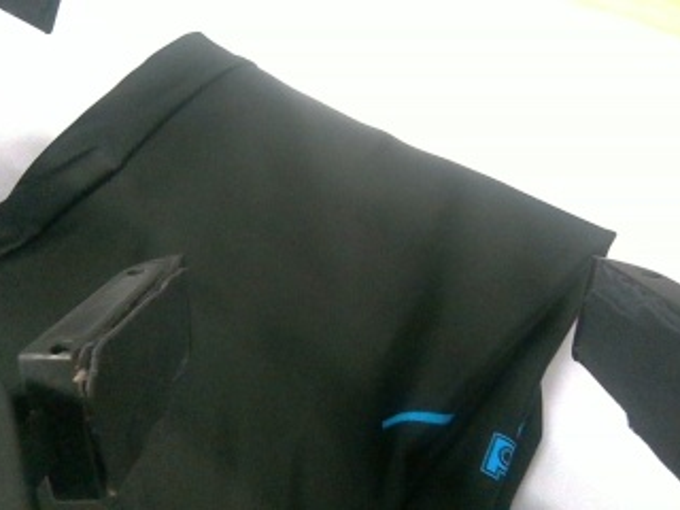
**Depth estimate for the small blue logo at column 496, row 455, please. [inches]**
5.3 in

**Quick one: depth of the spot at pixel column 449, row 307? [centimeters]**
15.9 cm

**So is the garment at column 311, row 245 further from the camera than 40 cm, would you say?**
no

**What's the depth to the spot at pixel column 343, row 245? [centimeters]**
17.4 cm

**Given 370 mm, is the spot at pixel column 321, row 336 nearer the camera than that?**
yes

